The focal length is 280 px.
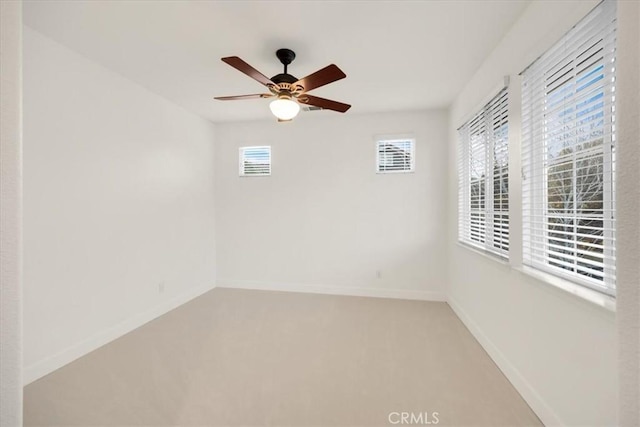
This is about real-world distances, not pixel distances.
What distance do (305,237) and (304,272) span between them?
1.76ft

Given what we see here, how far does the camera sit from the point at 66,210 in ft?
7.83

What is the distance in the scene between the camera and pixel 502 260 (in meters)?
2.24

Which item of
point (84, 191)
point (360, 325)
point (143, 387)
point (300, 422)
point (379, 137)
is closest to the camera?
point (300, 422)

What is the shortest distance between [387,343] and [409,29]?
8.75 feet

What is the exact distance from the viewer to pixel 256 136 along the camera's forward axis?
14.7 feet

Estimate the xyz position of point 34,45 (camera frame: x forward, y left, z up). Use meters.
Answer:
(2.12, 2.13, 1.25)

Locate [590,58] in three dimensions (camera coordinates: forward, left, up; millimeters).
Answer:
(1382, -1312, 752)

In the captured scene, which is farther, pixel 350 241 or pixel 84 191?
pixel 350 241

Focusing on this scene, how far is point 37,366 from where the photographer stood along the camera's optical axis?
2148 mm

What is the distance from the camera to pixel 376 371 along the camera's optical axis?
7.36 ft

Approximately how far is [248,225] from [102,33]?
289 centimetres

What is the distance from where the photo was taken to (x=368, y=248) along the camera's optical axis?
13.6 feet

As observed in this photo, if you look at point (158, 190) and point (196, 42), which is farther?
point (158, 190)

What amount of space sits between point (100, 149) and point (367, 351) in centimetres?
310

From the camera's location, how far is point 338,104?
2.46 metres

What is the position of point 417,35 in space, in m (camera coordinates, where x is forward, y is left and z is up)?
(2.20, -0.75, 1.37)

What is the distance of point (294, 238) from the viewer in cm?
439

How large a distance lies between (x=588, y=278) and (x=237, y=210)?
4.15 m

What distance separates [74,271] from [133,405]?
52.1 inches

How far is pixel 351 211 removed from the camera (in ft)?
13.8

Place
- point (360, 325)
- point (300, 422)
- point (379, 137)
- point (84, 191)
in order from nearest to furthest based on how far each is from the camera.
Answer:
point (300, 422) → point (84, 191) → point (360, 325) → point (379, 137)

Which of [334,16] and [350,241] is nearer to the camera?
[334,16]
